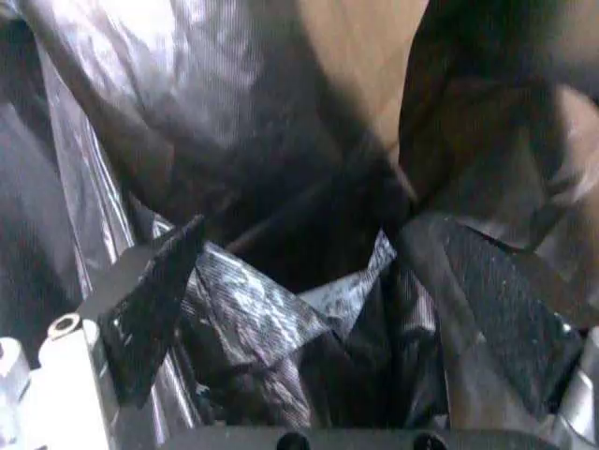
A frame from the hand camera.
As far as I can tell, the point at (61, 73) is 12.0cm from the camera.
The point at (151, 109) has a depth from the camera of 13.2cm.
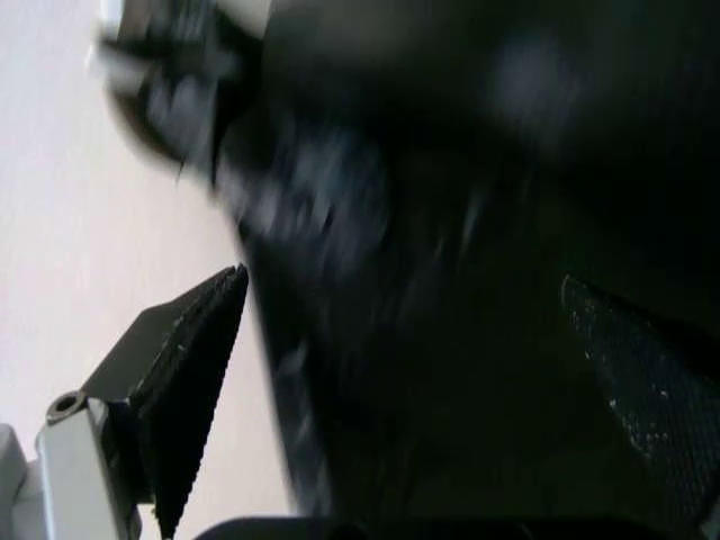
As far as I can tell, the point at (74, 357) is 27.3cm from the camera.
The point at (28, 287) has a depth from the camera of 25.3cm.
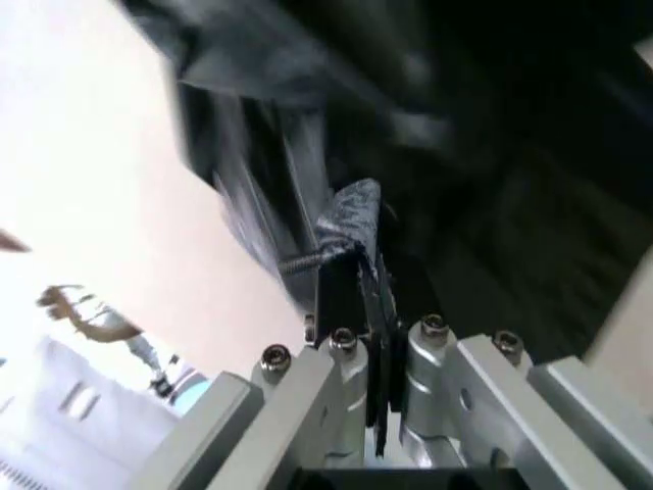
As far as I can tell, the point at (95, 285) is 57.8cm from the camera.
The point at (45, 223) has a depth from the camera of 52.7cm.
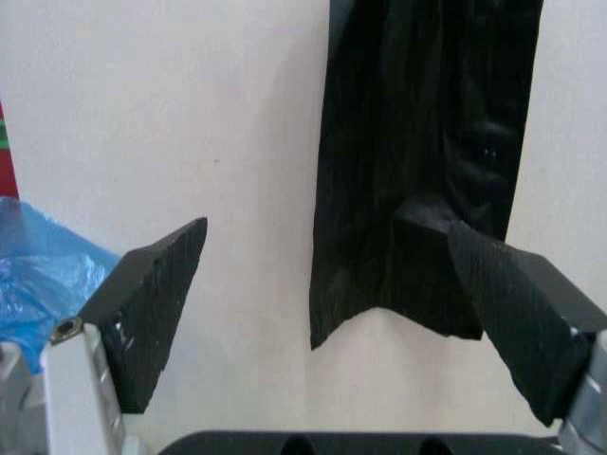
As far as I can tell, the point at (360, 424) is 59.1cm from the camera.
The point at (286, 100) has a depth from the camera of 44.2cm.
